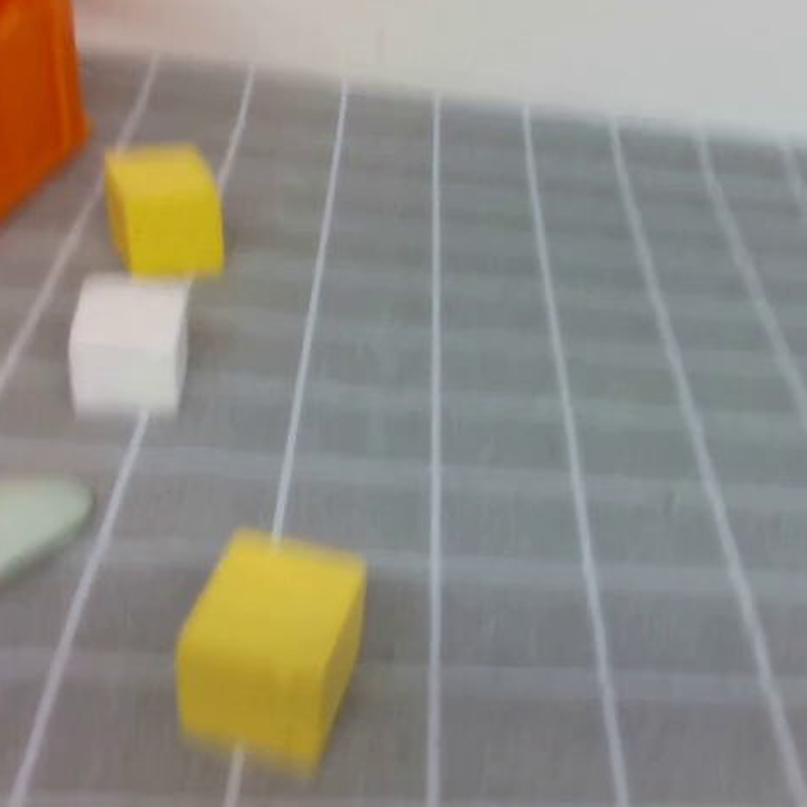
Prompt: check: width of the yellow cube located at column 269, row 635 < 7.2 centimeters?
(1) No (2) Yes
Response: (2) Yes

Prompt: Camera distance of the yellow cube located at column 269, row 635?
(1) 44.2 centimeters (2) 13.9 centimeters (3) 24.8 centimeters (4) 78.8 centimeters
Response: (3) 24.8 centimeters

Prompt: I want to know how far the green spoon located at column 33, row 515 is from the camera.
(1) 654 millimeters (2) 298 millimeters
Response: (2) 298 millimeters

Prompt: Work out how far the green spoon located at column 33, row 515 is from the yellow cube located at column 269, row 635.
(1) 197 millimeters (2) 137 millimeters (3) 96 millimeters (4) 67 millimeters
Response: (3) 96 millimeters

